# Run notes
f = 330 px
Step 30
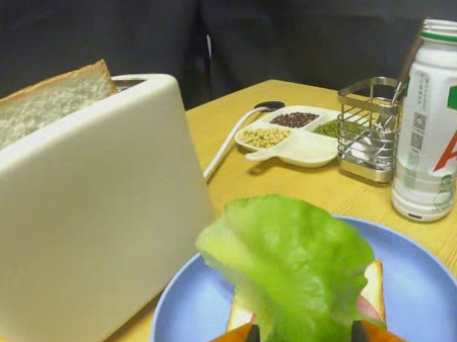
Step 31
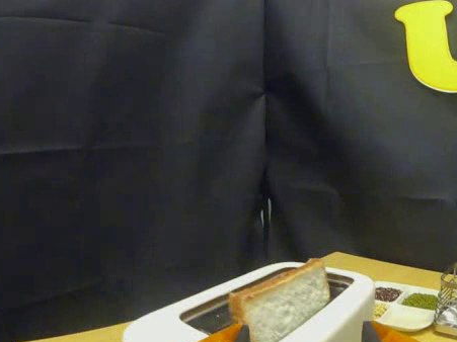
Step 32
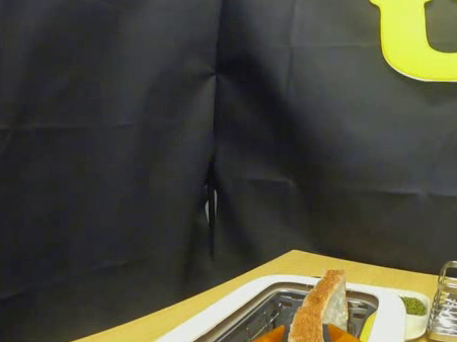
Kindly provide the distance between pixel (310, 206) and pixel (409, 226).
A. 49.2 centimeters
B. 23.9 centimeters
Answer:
B
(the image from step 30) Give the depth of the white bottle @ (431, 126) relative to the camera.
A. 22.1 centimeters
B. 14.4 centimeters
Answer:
A
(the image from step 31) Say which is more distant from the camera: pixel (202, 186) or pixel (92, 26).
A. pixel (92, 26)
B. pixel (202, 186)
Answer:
B
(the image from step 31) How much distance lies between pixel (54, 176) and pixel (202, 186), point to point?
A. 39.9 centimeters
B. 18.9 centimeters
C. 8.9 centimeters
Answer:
A
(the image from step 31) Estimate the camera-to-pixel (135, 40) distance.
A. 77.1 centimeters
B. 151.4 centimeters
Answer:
A
